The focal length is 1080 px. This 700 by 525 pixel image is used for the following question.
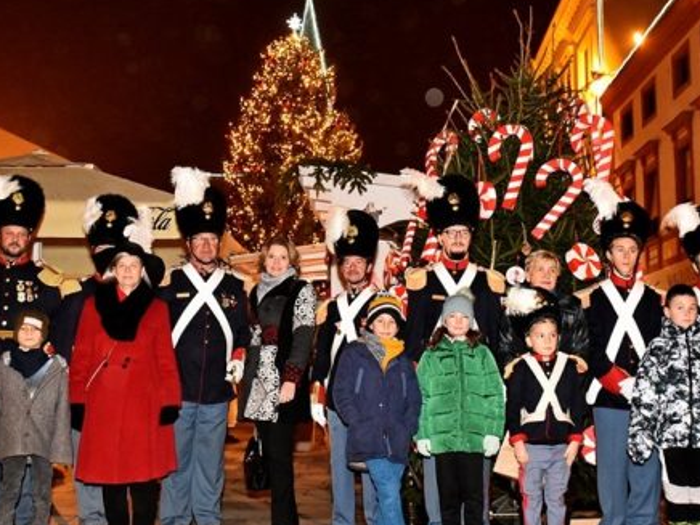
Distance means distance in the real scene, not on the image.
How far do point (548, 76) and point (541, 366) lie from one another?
2.75 metres

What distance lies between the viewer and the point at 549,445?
251 inches

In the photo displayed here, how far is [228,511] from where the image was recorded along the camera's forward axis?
28.3 ft

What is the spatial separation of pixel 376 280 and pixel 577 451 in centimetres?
346

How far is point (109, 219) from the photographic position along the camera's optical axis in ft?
26.4

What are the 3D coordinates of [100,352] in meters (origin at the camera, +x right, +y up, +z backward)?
(-1.52, -0.54, -6.66)

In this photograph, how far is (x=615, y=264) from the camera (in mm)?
6848

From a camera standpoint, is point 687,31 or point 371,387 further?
point 687,31

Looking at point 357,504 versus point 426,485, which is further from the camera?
point 357,504

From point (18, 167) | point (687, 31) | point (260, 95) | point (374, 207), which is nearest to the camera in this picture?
point (374, 207)

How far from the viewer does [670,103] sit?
26.7 metres

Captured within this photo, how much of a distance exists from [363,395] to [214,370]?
1.23 meters

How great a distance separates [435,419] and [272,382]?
122cm

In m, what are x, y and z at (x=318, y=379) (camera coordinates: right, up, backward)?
(-0.20, -0.76, -7.05)

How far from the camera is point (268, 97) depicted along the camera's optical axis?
1414 inches

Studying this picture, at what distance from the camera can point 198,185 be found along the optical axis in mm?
7657

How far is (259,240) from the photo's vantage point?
3285 cm

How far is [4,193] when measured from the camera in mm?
7265

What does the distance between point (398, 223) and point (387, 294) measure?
11.2ft

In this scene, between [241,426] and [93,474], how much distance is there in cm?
1103

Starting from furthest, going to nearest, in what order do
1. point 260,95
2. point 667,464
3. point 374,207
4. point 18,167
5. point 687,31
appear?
point 260,95
point 687,31
point 18,167
point 374,207
point 667,464

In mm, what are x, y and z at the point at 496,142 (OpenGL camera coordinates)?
(1060, 868, -7732)

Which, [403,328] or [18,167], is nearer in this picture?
[403,328]
